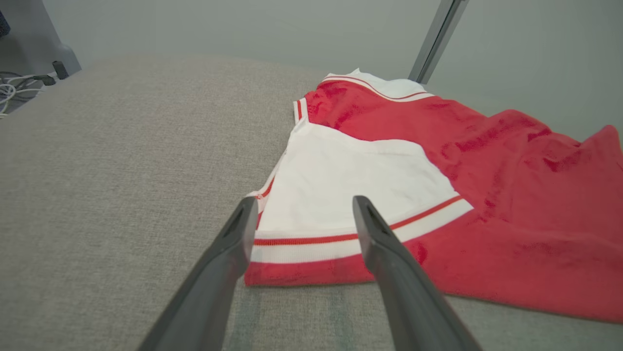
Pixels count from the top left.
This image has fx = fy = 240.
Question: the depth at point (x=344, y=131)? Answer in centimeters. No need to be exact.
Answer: Estimated at 23 centimeters.

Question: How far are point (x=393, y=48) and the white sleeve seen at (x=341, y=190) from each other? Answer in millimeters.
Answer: Around 624 millimeters.

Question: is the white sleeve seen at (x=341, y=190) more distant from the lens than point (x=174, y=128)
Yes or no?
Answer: No.

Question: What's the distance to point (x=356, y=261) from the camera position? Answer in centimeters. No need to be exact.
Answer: Estimated at 14 centimeters.

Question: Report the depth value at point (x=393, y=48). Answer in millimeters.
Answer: About 639 millimeters from the camera.

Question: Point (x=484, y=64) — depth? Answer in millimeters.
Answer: Close to 670 millimeters.

